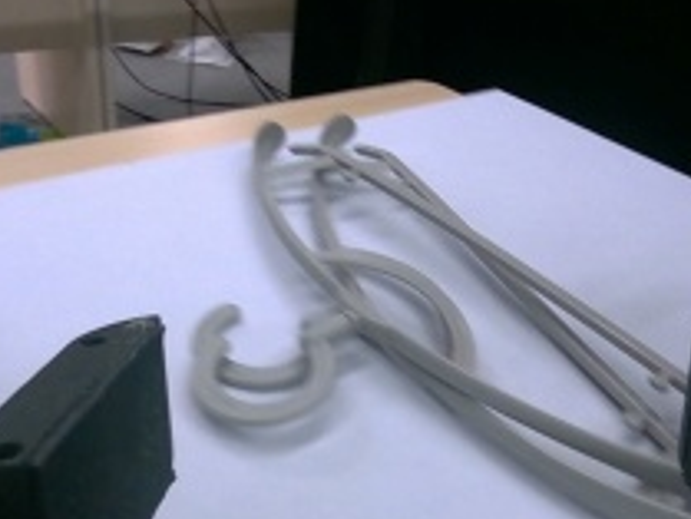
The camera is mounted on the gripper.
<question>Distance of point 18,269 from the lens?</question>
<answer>38.6 cm.</answer>
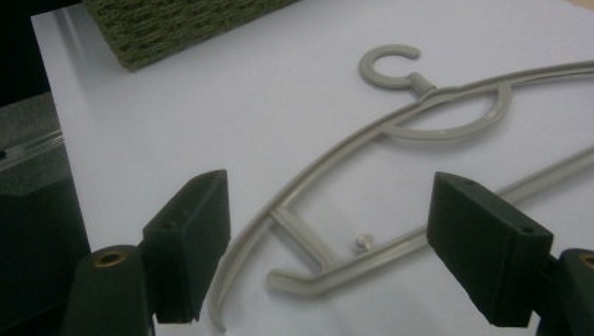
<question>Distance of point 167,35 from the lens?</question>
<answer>32.2 cm.</answer>
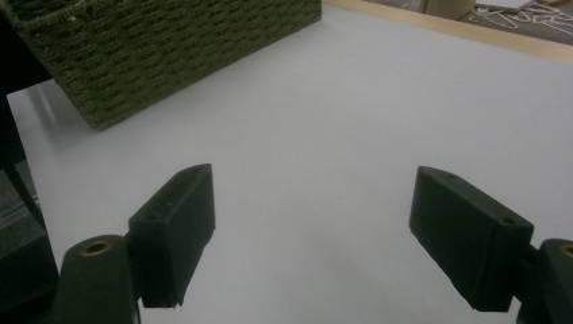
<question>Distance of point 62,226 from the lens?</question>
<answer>25.0 cm.</answer>
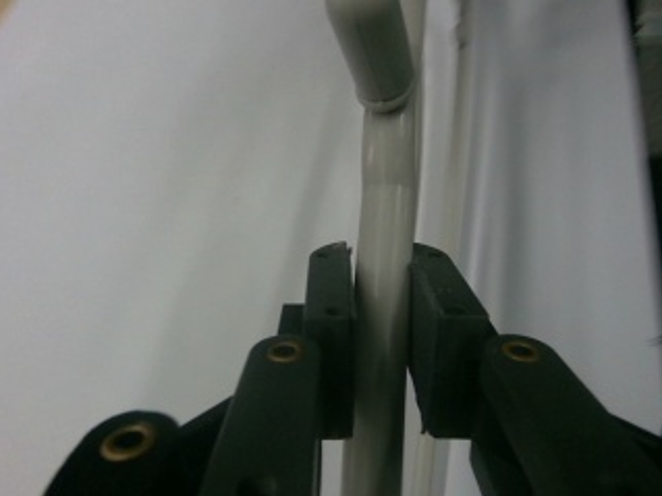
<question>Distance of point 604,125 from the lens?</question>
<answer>21.4 cm.</answer>
